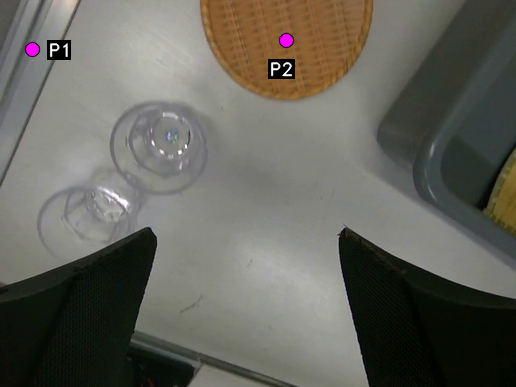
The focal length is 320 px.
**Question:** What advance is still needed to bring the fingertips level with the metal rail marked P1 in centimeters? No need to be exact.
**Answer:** 23 centimeters.

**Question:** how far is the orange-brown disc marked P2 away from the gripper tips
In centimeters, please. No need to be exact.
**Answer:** 26 centimeters.

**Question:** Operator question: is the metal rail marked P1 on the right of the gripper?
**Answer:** No.

